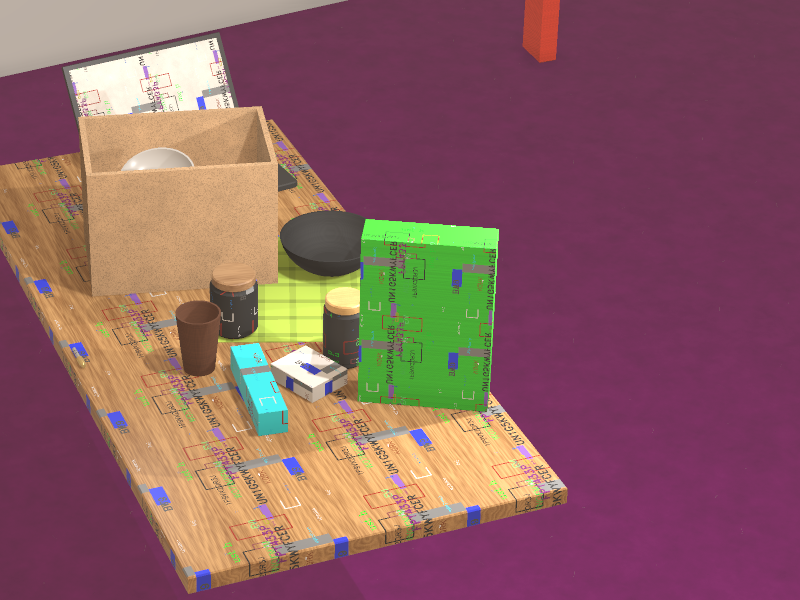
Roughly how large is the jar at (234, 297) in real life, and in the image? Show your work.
Real size ≈ 11.8 cm
Edges: (234, 262), (234, 338)
Apparent size = 338 − 262 = 76 px
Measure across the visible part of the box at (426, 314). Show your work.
Real size ≈ 19.5 cm
Edges: (360, 311), (493, 319)
Apparent size = √((493 − 360)² + (319 − 311)²) = 133 px
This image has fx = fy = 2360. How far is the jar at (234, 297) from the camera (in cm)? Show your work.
Depth = focal length × real size ÷ apparent size = 2360 × 11.8 ÷ 76 = 366.4 cm
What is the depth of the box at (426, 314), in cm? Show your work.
Depth = focal length × real size ÷ apparent size = 2360 × 19.5 ÷ 133 = 346.0 cm
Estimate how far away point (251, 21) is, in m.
6.467
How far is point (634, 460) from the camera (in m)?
4.769
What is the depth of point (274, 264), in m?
3.814
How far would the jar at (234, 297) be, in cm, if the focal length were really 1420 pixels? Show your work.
Depth = focal length × real size ÷ apparent size = 1420 × 11.8 ÷ 76 = 220.5 cm
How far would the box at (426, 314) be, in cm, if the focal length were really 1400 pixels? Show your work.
Depth = focal length × real size ÷ apparent size = 1400 × 19.5 ÷ 133 = 205.3 cm
